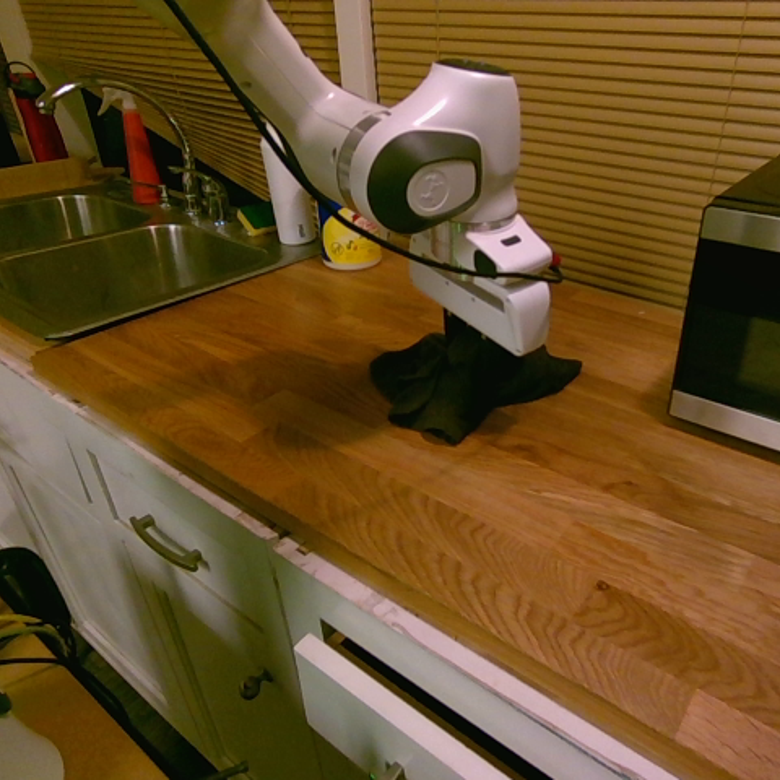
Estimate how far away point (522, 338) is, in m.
0.609
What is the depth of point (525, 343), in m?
0.613
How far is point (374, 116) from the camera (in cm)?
51.8
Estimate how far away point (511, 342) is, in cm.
62.9
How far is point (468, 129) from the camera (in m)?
0.531
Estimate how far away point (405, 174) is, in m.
0.498
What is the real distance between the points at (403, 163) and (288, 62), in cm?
13.4
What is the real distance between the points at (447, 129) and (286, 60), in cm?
14.1
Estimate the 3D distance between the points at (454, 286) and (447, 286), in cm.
1.3
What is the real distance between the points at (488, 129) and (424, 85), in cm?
6.2
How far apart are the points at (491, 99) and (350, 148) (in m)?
0.124
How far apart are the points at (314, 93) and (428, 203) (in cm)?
14.6
